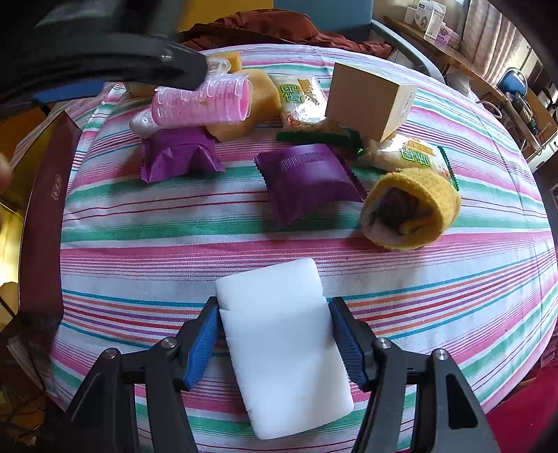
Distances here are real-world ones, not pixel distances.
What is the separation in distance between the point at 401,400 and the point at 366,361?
24 mm

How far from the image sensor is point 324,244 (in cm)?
15.6

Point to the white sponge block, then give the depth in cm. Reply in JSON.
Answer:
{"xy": [283, 348], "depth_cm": 10.3}

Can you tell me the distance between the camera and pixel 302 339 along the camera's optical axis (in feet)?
0.346

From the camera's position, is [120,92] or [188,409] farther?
[120,92]

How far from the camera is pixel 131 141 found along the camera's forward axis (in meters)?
0.193

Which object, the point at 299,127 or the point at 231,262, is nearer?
the point at 231,262

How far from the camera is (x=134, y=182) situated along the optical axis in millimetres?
175

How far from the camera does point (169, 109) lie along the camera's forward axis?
0.126 metres

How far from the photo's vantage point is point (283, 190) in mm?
146

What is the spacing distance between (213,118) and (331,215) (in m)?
0.116

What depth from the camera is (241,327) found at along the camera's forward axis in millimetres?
105

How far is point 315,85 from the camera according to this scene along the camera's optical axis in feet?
0.615

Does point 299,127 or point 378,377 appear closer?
point 378,377

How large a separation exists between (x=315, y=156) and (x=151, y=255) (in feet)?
0.492

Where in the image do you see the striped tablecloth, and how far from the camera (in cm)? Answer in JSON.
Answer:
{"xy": [209, 251], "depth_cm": 15.4}

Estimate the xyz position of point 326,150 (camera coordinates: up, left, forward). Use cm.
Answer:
(7.4, -4.2, 15.6)

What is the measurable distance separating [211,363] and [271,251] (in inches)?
3.67

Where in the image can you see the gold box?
[32,163]

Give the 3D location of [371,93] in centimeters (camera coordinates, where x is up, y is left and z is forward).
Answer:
(11.0, -7.2, 11.8)
